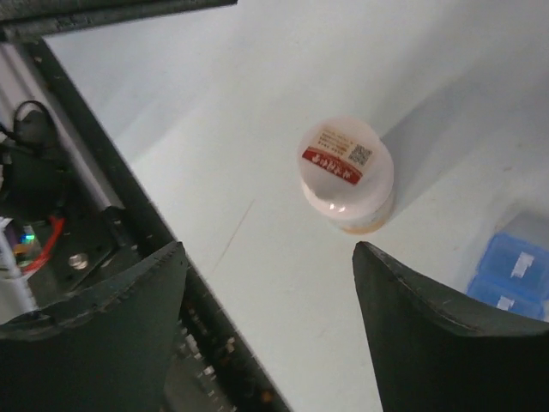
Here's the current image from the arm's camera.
In the actual world, the blue pill box seen at (517, 270) is how far from point (441, 124) in cm? Digits only.

11.1

Where along the depth axis is the blue pill box seen at (517, 270), counting from the camera in cm? Digits only.

21.2

does the camera sit more than 13cm from point (444, 99)
True or false?

true

distance from camera to point (441, 124) in cm? Digits only.

26.5

From where the camera is, is point (21, 159) the more distant one compared to point (438, 328)? True or false?

true

What is the Euclidean distance between point (21, 159) and point (136, 371) in cm? Digits only.

28.1

Depth estimate for point (153, 311), please. I need it in cm. Digits only.

10.9

